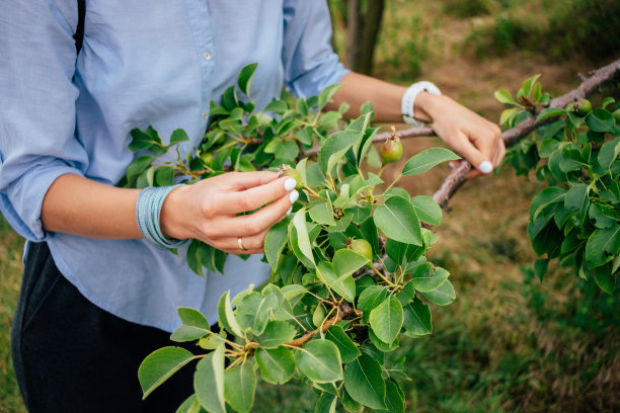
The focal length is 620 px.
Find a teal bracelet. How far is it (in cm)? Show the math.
Position in the image: (152, 216)
Endpoints: (148, 187), (160, 247)
Size in pixels = √((160 - 148)² + (247 - 187)²) = 61 px
Actual size ≈ 6.2 cm
Depth = focal length × actual size / size in pixels = 620 × 6.2 / 61 = 63.0 cm
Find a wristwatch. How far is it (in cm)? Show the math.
Position in the image: (411, 100)
Endpoints: (404, 120), (427, 81)
Size in pixels = √((427 - 404)² + (120 - 81)²) = 45 px
Actual size ≈ 6.2 cm
Depth = focal length × actual size / size in pixels = 620 × 6.2 / 45 = 85.4 cm
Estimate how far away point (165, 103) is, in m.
0.727
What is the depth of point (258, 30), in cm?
78.3
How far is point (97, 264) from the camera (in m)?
0.773
